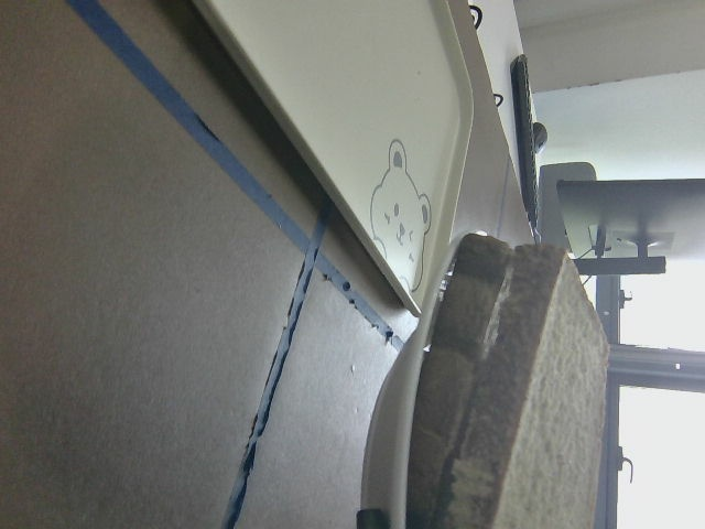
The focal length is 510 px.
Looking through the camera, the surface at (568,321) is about 19.5 centimeters away.
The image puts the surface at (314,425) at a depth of 29.6 centimeters.
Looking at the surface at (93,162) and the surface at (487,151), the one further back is the surface at (487,151).
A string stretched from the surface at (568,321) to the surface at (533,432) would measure 4.9 centimeters.
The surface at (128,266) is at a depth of 18.5 centimeters.
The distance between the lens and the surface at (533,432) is 16.8 centimeters.
